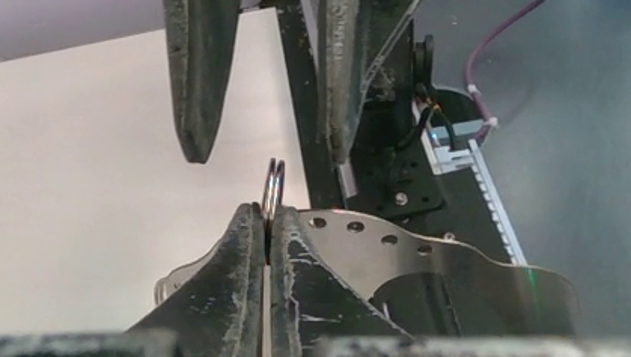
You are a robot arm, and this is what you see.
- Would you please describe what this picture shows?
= Dark, worn gripper jaws hold a thin, shiny, curved metal object above a pale flat surface, with a metal plate, black machinery and a purple cable nearby.
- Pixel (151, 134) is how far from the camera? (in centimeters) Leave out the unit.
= 67.9
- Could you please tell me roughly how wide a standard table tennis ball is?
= A standard table tennis ball is about 40 mm in diameter.
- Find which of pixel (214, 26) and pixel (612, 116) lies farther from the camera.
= pixel (612, 116)
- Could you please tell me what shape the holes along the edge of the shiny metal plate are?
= Round
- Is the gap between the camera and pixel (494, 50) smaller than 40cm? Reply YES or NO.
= NO
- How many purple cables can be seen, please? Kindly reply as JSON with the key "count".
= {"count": 1}
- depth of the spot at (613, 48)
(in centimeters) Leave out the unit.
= 67.2
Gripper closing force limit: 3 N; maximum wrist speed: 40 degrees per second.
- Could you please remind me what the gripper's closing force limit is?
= The gripper's closing force limit is 3 N.
